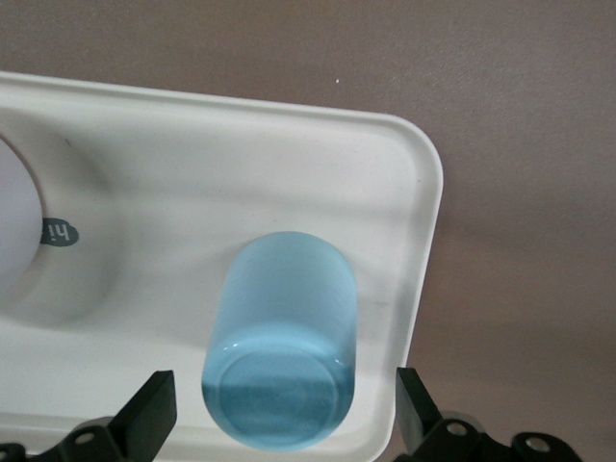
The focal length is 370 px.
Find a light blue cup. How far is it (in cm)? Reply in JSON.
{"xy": [279, 377], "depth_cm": 12.5}
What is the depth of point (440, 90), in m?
0.180
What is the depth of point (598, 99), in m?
0.183
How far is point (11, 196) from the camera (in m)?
0.165
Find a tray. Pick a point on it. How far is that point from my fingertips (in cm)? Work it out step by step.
Where the fingertips would meet: at (287, 376), depth ~ 16.4 cm
Tray: at (161, 182), depth ~ 18.9 cm
Ahead = object depth - fingertip depth = 18.9 - 16.4 = 2.5 cm
Right of the fingertips ~ -6.6 cm
Down from the fingertips ~ -8.9 cm
Straight-line distance = sqrt(ahead**2 + right**2 + down**2) = sqrt(2.5**2 + (-6.6)**2 + (-8.9)**2) = 11.4 cm
